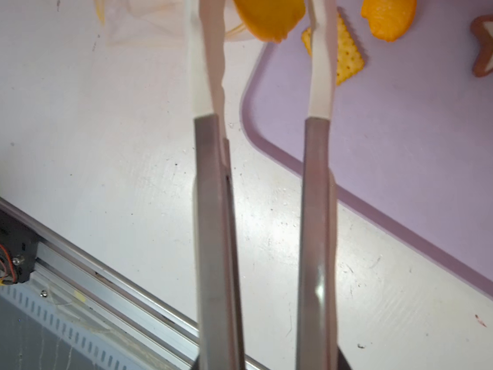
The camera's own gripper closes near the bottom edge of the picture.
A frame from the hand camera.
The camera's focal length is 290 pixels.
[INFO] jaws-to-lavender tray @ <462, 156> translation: right by 6 inches; up by 0 inches; forward by 6 inches
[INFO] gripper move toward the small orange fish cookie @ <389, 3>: right by 3 inches; up by 4 inches; forward by 7 inches
